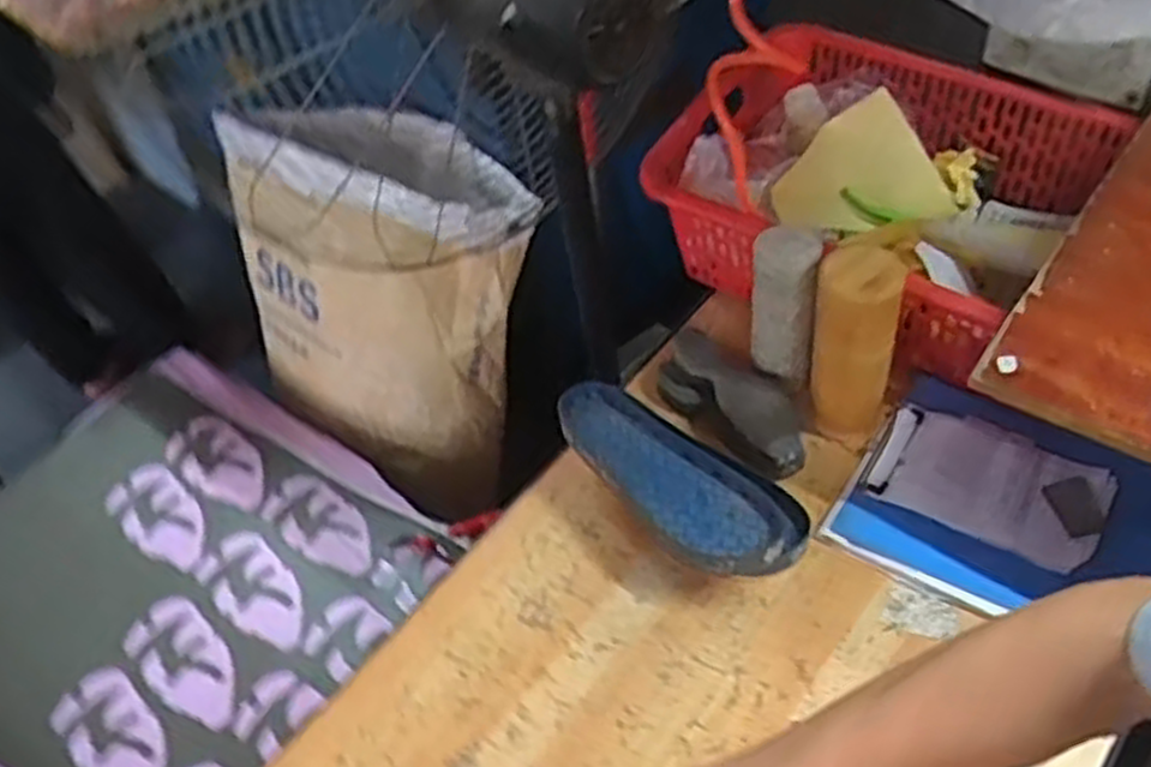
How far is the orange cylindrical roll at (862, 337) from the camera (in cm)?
95.6
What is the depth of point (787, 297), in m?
0.943
